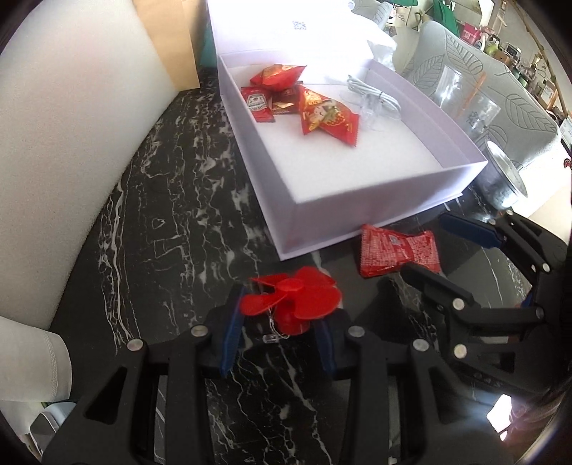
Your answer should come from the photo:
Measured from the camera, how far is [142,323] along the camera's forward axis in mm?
112

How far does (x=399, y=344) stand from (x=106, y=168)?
0.781ft

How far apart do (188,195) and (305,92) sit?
144 mm

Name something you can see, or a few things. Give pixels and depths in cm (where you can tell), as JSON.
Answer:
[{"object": "box", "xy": [375, 211], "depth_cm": 12.9}, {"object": "white foam board", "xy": [72, 143]}, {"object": "white cable", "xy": [373, 92]}, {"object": "black marble table", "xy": [171, 215], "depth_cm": 15.1}, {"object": "small red fan", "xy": [291, 297], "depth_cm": 10.0}]

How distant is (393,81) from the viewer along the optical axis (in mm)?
219

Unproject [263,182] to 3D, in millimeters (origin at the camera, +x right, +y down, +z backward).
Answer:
(-10, -30, -136)

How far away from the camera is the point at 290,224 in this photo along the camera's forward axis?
0.11 metres

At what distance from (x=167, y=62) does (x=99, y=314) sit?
0.942 feet

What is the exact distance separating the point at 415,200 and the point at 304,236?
94 millimetres

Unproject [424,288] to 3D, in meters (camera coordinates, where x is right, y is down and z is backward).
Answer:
(0.089, 0.035, -0.108)

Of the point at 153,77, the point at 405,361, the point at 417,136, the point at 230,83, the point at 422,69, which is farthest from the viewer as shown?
the point at 422,69

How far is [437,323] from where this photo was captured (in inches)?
4.84

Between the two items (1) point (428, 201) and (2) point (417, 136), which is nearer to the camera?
(1) point (428, 201)

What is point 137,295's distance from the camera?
0.12 meters

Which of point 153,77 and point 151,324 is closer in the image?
point 151,324

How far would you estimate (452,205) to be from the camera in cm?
17.8

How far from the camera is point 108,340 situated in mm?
102

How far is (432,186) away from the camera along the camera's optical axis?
129 millimetres
